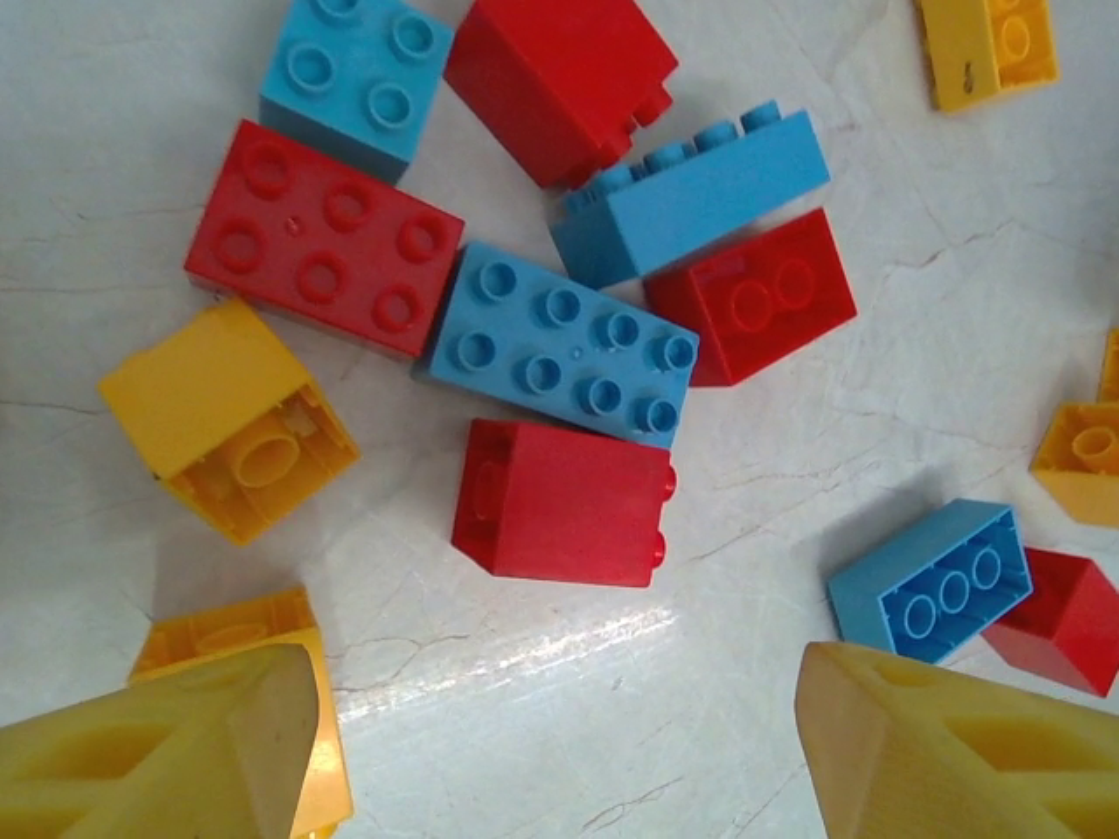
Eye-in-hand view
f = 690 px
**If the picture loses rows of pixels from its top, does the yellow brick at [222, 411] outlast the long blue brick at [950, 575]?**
No.

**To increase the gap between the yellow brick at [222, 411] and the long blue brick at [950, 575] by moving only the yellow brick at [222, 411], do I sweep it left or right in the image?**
Left.

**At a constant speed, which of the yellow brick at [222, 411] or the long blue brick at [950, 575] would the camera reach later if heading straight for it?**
The long blue brick.

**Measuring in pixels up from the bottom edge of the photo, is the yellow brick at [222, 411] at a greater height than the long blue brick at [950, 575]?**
Yes.

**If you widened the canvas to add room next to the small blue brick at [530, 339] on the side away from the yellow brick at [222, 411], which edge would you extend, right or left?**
Right.

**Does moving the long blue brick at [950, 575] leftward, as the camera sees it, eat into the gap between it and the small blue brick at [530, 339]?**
Yes.

